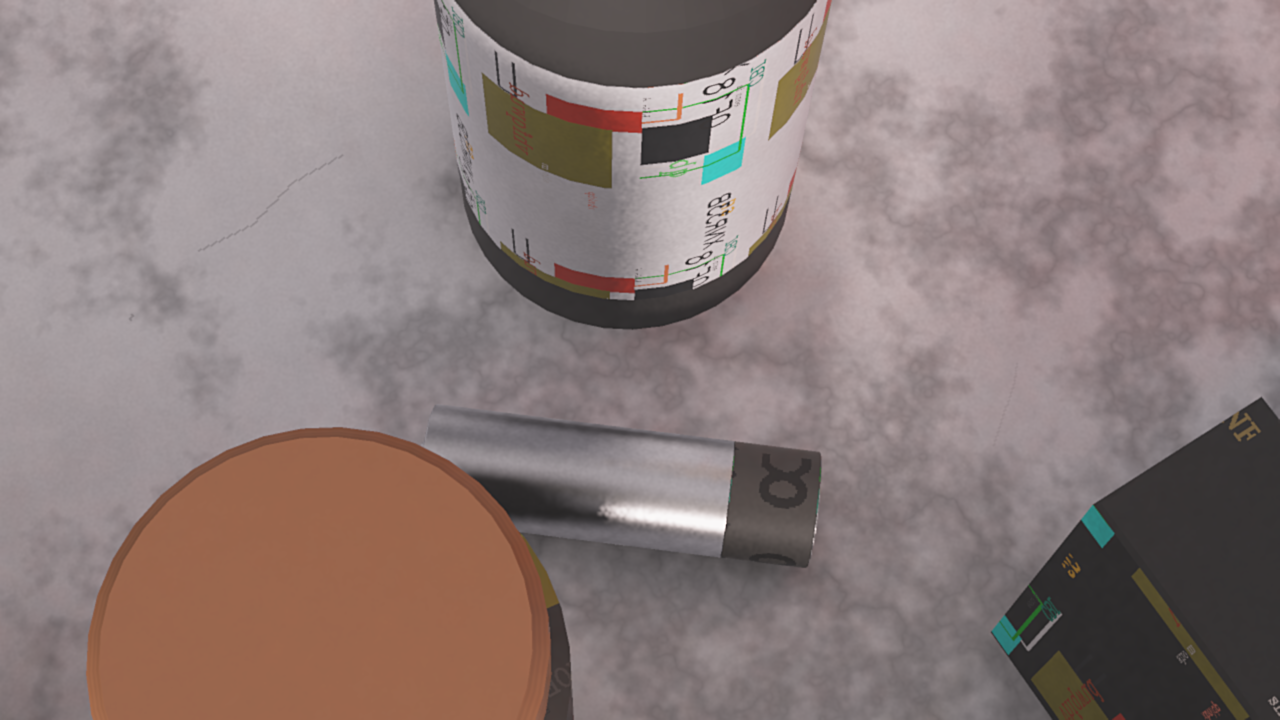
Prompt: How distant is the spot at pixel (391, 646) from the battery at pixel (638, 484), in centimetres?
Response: 11.4 cm

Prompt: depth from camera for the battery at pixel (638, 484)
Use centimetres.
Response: 35.0 cm

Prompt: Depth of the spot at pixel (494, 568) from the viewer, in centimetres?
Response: 24.5 cm

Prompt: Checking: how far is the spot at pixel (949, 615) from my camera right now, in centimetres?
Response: 36.4 cm

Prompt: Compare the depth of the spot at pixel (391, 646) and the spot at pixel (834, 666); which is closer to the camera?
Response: The spot at pixel (391, 646)

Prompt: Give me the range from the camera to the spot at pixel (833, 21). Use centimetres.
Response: 40.8 cm

